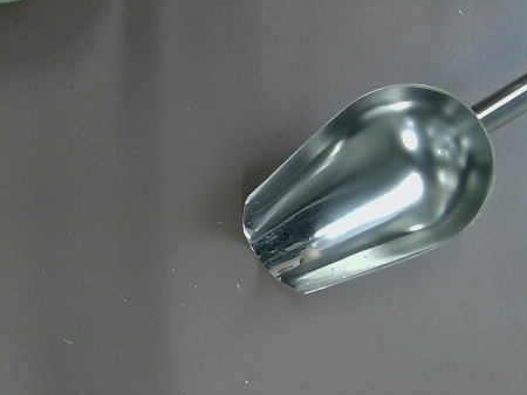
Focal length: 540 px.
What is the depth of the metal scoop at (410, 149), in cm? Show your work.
Physical size ≈ 9.7 cm
Edges: (387, 86), (444, 241)
Apparent size = √((444 − 387)² + (241 − 86)²) = 165 px
Distance = focal length × physical size ÷ apparent size = 540 × 9.7 ÷ 165 = 31.7 cm
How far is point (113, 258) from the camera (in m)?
0.356
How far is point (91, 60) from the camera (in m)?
0.354
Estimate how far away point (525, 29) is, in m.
0.341
